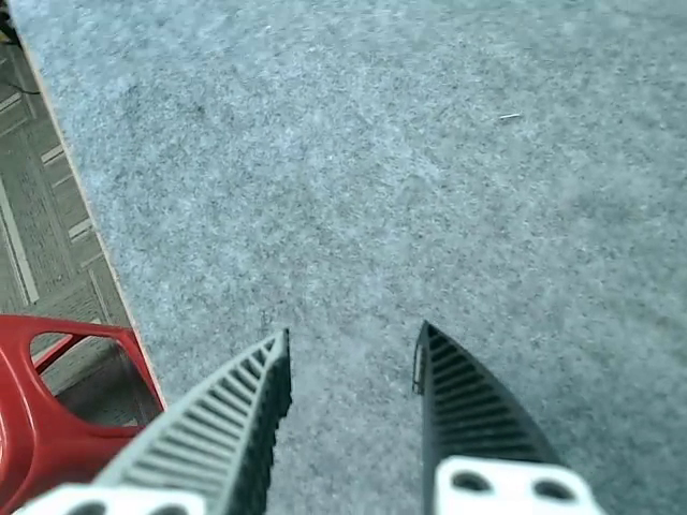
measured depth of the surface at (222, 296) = 22.3 cm
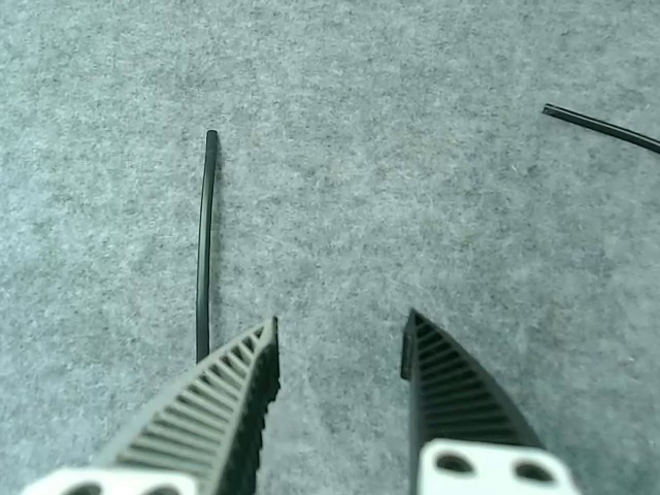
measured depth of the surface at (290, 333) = 20.2 cm
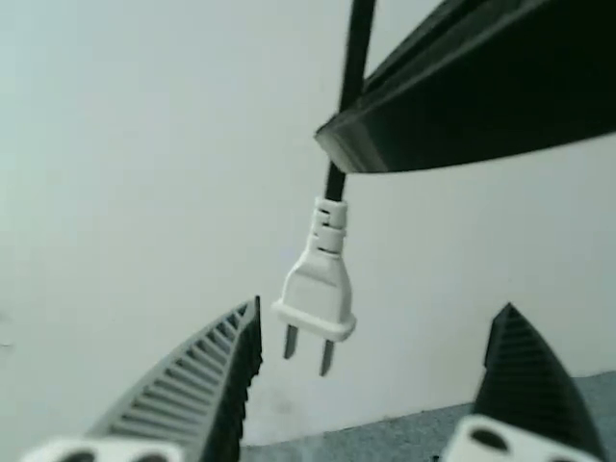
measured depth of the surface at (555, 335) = 55.1 cm
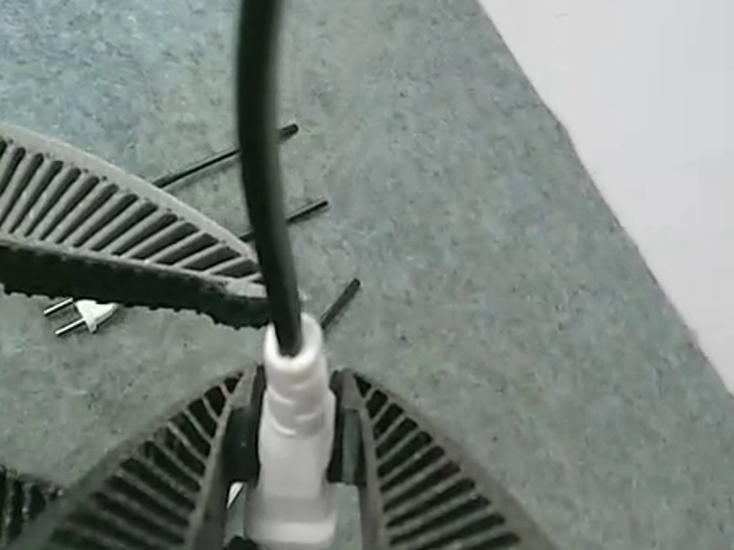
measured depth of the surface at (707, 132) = 49.5 cm
